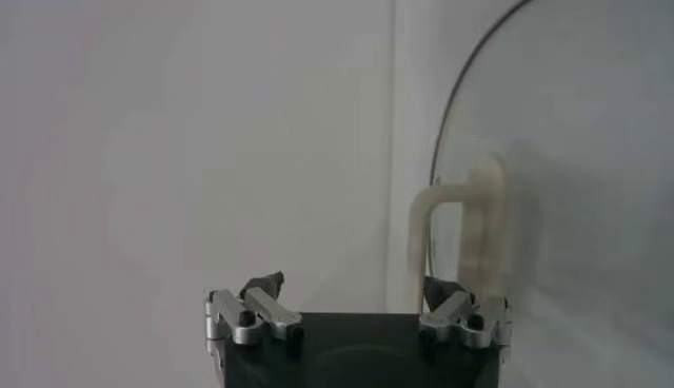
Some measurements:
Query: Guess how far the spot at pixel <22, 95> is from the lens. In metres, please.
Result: 0.427 metres
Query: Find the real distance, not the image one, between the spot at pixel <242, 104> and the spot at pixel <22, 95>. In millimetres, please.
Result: 267 millimetres
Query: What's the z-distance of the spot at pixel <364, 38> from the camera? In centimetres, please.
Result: 45.3 centimetres
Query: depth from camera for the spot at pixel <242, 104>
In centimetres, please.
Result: 46.3 centimetres
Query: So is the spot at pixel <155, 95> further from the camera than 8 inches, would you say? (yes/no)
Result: yes
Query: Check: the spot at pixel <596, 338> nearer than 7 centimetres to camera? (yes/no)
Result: no
